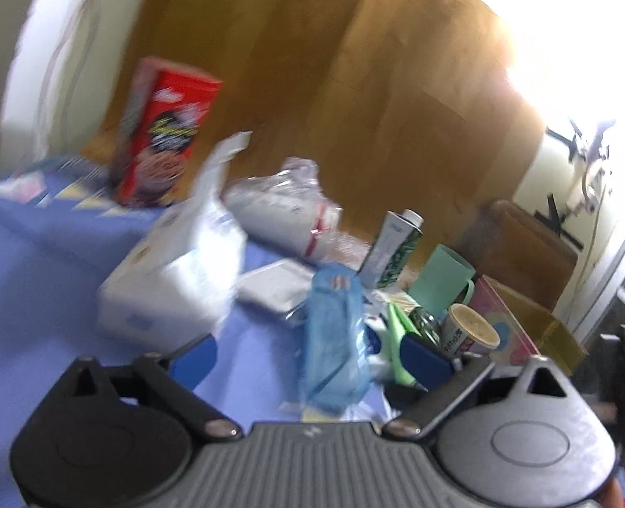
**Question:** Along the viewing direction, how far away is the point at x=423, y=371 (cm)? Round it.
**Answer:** It's 11 centimeters away.

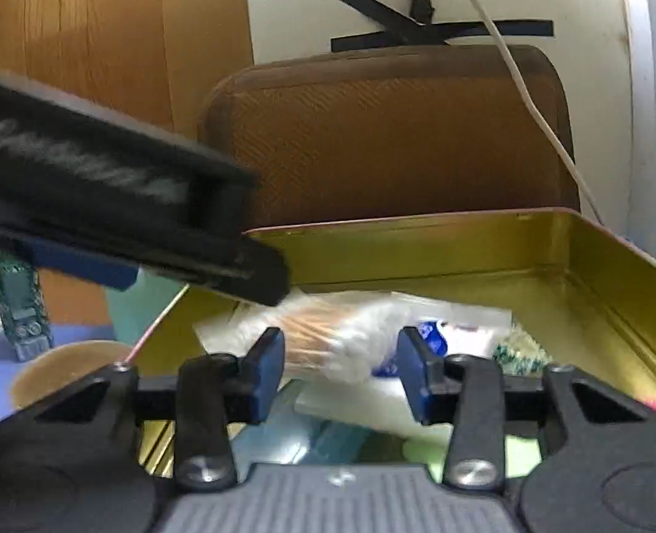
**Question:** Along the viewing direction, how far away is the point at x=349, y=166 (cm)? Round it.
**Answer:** It's 41 centimeters away.

